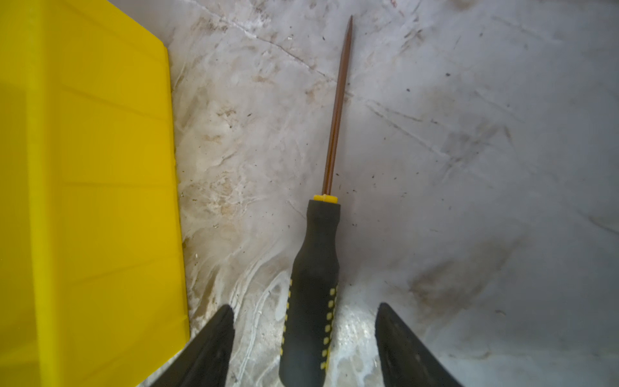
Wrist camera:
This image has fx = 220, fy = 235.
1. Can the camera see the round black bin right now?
No.
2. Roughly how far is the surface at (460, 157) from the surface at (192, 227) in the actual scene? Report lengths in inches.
7.0 inches.
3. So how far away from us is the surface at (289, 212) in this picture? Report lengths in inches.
5.5 inches.
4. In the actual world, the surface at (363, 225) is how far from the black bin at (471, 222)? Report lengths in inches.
Not in the image.
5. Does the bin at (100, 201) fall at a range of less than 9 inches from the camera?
Yes.
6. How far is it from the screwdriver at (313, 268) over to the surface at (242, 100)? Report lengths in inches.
4.5 inches.
